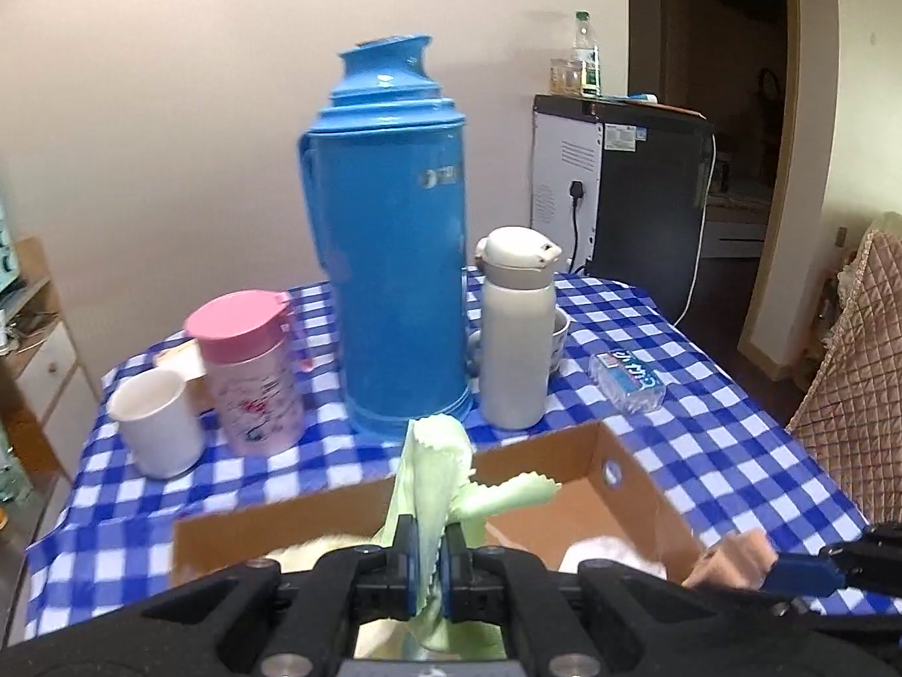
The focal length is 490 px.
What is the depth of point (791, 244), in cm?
153.1
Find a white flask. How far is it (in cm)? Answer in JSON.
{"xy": [516, 258], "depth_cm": 37.8}
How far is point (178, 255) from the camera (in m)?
1.00
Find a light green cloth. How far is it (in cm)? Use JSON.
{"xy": [436, 490], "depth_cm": 13.8}
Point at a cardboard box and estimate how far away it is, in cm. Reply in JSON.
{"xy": [608, 496], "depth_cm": 38.4}
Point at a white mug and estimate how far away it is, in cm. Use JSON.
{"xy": [161, 430], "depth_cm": 39.9}
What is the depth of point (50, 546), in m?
0.35
